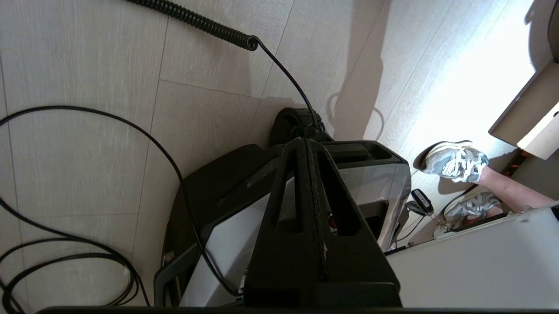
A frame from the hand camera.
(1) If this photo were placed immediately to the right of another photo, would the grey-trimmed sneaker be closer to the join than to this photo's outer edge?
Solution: no
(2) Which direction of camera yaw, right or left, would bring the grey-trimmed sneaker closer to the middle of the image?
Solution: right
